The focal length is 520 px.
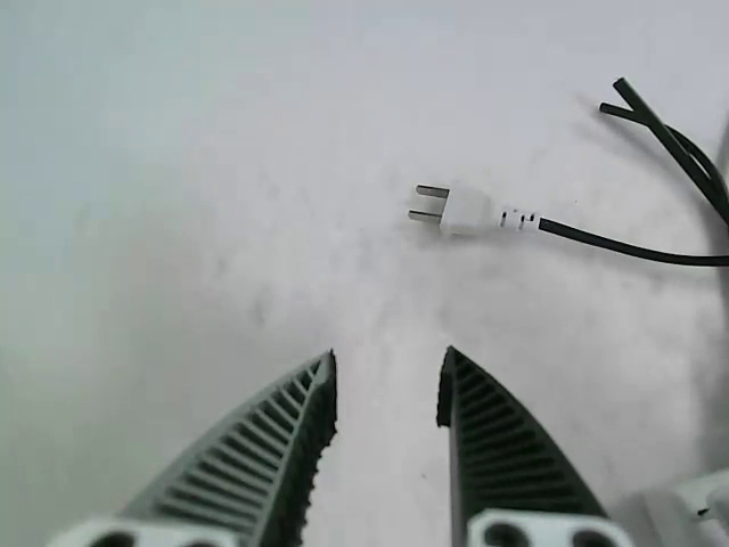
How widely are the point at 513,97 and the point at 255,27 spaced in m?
0.118

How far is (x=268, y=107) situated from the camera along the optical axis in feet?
0.727

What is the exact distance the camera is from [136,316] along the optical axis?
0.639 feet

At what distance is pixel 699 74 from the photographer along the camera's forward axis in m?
0.206

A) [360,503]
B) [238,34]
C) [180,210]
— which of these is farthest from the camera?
[238,34]

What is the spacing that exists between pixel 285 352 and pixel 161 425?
0.049 metres

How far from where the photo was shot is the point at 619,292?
0.182 metres

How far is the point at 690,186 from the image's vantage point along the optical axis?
19.3 centimetres

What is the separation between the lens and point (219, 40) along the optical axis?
0.235 meters

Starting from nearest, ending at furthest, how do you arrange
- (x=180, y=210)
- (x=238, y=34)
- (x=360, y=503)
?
(x=360, y=503)
(x=180, y=210)
(x=238, y=34)

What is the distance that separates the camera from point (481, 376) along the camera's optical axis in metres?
0.118

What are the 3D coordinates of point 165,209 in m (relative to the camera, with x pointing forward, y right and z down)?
(0.209, -0.075, -0.023)

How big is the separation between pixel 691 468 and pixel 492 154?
126 mm

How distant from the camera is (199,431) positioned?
0.584ft

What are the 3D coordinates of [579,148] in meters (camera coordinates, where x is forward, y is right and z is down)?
(0.201, 0.088, -0.046)

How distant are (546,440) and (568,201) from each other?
0.123 metres

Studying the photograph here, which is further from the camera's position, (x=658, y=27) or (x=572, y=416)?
(x=658, y=27)

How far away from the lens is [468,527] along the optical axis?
0.250 ft

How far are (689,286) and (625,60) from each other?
96 mm

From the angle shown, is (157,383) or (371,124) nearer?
(157,383)

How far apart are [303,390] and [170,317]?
0.101 meters

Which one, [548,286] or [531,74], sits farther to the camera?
[531,74]

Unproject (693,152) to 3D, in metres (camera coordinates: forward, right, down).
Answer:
(0.193, 0.126, -0.043)
